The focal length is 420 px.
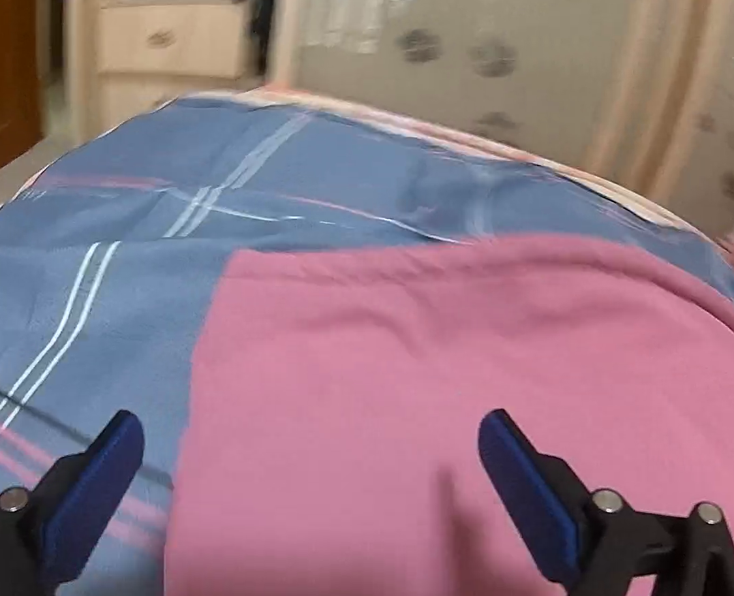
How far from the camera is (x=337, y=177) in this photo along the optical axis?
0.491 meters

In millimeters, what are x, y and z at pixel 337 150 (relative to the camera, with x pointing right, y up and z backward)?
(-37, 206, -565)

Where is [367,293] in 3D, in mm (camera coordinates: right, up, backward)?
(0, 3, -228)

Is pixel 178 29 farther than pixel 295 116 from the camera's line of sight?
Yes

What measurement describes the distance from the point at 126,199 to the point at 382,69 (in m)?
0.675

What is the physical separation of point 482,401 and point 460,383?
0.047 ft

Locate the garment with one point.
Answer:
(479, 406)

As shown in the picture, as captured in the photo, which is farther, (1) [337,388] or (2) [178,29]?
(2) [178,29]

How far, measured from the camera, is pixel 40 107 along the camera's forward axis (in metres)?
1.408

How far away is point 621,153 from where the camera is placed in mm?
909

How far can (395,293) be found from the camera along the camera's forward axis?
0.230 metres

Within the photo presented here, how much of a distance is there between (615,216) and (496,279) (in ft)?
2.023

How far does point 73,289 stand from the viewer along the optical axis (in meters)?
0.230

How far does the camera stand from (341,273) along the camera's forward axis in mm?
236

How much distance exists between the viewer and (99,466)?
0.248 ft

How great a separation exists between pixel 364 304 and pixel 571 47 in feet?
2.983

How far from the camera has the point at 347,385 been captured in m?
0.188

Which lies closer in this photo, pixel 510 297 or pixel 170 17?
pixel 510 297

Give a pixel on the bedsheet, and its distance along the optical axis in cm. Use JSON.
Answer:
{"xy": [36, 298], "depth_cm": 21.8}
